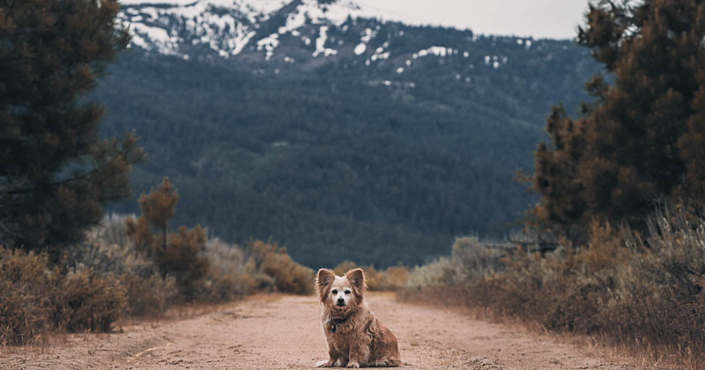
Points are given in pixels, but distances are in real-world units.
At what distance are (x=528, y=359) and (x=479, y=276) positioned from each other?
39.3 ft

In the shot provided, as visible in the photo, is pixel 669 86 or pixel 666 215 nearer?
pixel 666 215

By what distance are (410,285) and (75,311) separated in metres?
20.5

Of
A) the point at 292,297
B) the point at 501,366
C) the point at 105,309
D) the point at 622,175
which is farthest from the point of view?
the point at 292,297

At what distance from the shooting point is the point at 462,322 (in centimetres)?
1838

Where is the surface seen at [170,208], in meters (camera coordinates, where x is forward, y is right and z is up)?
(23.89, -5.80, -0.74)

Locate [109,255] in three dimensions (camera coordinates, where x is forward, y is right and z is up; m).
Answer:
(18.58, -6.01, -1.74)

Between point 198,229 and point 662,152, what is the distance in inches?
591

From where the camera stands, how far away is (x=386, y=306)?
25.8 meters

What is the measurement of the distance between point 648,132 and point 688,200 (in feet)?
6.60

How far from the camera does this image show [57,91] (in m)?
16.3

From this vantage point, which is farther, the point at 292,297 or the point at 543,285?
the point at 292,297

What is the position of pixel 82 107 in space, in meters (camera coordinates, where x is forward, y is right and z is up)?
(17.08, -6.13, 1.76)

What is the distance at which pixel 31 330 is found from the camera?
11.6 meters

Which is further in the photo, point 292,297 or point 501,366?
point 292,297

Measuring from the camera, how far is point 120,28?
1800 cm

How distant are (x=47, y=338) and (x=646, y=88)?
523 inches

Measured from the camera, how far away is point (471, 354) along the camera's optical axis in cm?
1195

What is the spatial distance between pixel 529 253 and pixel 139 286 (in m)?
10.1

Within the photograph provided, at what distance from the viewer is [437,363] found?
34.3 feet

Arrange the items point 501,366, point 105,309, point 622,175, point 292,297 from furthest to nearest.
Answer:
point 292,297
point 622,175
point 105,309
point 501,366

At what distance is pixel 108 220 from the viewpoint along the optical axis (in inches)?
1011

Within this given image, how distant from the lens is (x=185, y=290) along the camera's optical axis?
2411cm
